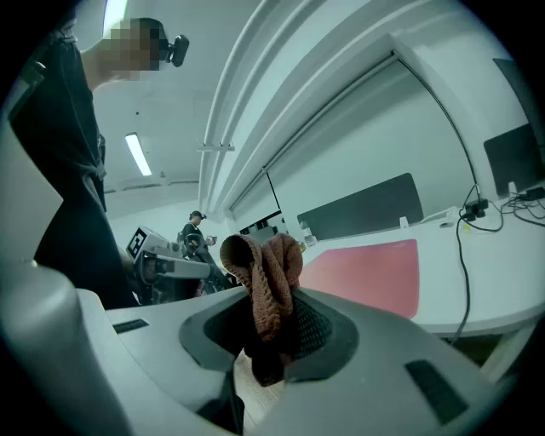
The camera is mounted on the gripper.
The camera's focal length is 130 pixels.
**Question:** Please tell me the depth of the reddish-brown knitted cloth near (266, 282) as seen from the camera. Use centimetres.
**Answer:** Roughly 8.6 cm

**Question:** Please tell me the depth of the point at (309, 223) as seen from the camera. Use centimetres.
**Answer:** Roughly 96.3 cm

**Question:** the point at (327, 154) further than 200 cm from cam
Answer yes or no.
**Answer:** No

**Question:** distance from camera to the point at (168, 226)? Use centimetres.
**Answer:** Roughly 276.2 cm

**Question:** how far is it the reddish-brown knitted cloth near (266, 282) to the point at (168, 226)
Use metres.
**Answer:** Roughly 3.768 m

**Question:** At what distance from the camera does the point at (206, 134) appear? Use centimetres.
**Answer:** Roughly 108.9 cm

